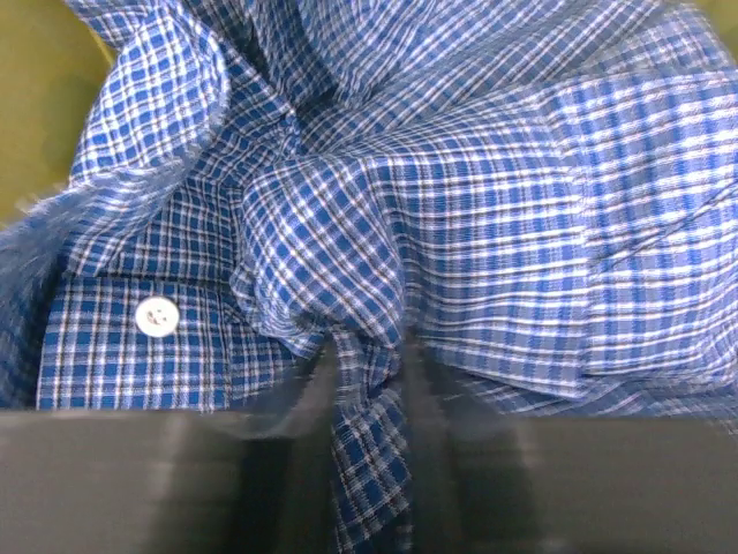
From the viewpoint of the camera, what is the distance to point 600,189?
5.05 inches

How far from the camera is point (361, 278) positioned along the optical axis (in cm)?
12.3

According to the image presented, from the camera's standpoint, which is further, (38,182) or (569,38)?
(569,38)

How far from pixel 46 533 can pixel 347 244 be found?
97 millimetres

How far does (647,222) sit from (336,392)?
0.332 ft

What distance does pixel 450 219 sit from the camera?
0.126m

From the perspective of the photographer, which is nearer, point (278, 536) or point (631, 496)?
point (631, 496)

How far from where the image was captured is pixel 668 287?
12.8 centimetres

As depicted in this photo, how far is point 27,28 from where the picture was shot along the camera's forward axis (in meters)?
0.119

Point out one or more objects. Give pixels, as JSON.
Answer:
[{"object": "white button", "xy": [156, 315]}, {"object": "checked shirt", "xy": [461, 173]}]

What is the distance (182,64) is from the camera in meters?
0.124

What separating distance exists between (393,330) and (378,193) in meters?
0.038

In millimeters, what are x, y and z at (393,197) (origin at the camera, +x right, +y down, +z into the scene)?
(5, -23, 125)

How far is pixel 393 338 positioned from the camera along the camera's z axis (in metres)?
0.125

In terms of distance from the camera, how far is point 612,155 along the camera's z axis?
12.8cm

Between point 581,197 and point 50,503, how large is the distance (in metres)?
0.132

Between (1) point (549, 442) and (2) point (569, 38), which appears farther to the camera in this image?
(2) point (569, 38)

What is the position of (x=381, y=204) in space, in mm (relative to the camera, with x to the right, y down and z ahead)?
(2, -21, 125)
